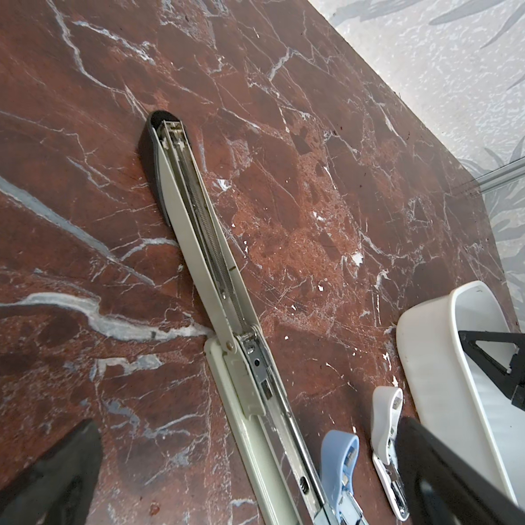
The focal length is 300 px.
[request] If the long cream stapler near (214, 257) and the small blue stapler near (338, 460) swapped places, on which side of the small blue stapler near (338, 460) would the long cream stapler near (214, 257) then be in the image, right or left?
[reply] right
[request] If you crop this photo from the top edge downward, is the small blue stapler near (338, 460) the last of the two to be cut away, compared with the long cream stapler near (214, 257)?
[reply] yes
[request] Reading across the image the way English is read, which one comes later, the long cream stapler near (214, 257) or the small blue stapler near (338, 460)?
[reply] the small blue stapler
